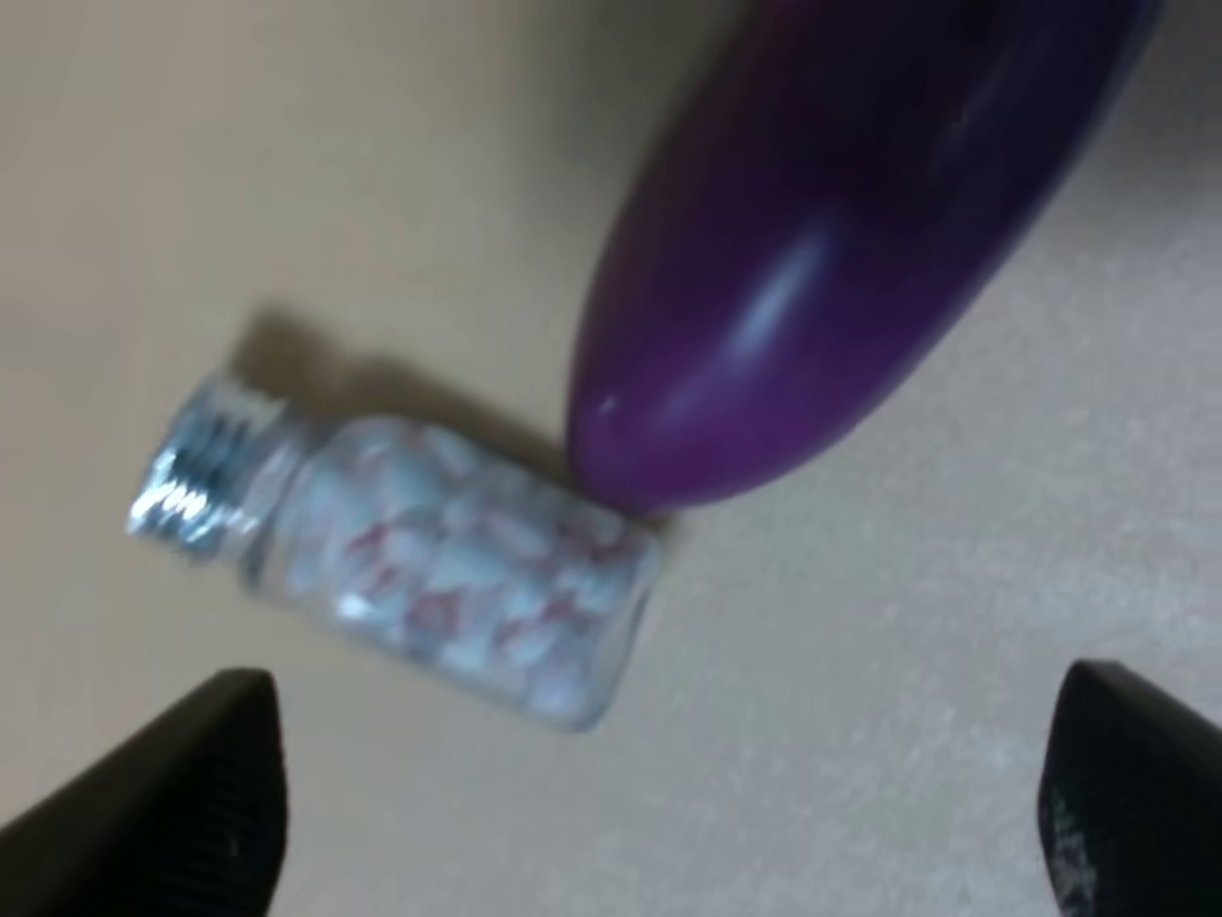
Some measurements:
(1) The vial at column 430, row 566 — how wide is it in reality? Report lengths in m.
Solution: My estimate is 0.04 metres.
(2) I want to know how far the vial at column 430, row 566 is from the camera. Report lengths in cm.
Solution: About 19 centimetres from the camera.
